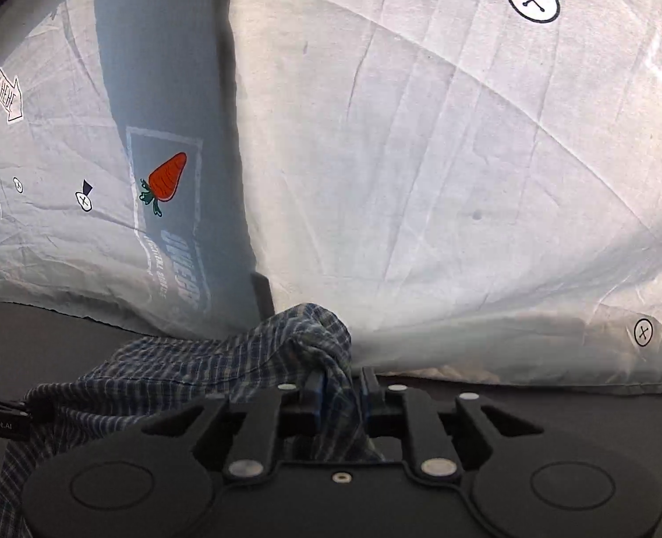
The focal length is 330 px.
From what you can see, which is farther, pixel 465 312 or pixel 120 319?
pixel 120 319

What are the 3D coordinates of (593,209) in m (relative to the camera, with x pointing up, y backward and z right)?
(0.041, -0.157, 0.163)

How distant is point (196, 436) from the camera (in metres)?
0.063

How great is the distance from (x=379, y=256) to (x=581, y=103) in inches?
6.42

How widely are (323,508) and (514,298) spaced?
0.704ft

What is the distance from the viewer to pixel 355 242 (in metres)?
0.216

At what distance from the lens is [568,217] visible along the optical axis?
0.543 ft

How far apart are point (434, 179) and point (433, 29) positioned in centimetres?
8.7

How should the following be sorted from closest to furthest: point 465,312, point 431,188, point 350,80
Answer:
point 350,80 → point 431,188 → point 465,312

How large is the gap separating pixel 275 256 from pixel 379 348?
0.110 m

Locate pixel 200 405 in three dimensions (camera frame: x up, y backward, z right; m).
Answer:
(-0.037, -0.081, -0.037)

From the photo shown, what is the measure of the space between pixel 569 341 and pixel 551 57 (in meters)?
0.226

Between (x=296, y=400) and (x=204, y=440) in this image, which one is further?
(x=296, y=400)

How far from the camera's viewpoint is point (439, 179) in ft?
0.587

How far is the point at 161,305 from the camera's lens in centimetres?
32.5

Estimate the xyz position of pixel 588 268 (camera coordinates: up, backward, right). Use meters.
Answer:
(0.004, -0.182, 0.182)

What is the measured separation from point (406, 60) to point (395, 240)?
0.364 ft

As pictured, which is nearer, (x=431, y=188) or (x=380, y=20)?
(x=380, y=20)

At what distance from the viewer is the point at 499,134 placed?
15.3 cm

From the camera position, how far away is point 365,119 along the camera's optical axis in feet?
0.555

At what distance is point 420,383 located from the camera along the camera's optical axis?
0.254 metres

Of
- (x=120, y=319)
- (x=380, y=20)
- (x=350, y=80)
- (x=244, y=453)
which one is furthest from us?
(x=120, y=319)

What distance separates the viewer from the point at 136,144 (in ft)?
0.709
